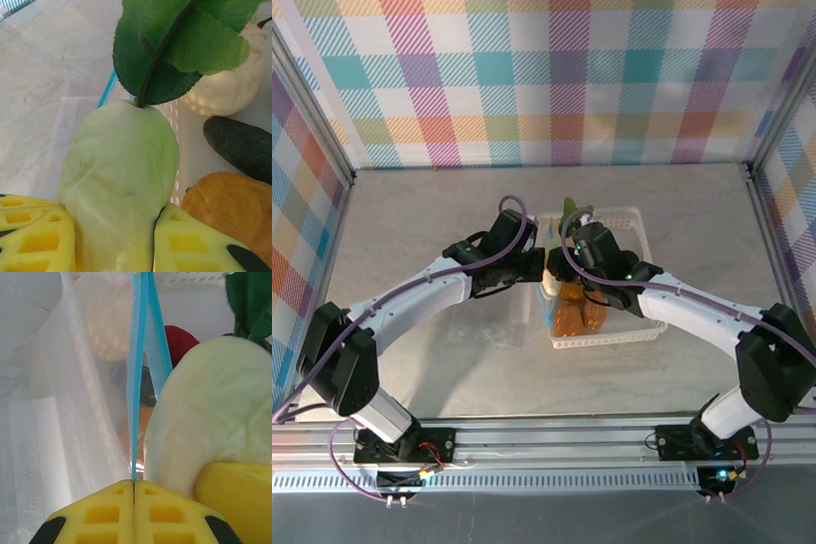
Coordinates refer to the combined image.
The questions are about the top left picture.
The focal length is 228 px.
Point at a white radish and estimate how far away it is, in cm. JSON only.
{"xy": [118, 181], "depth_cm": 7.2}
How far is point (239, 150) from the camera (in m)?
0.183
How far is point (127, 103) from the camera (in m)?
0.084
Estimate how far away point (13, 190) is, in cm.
39.4
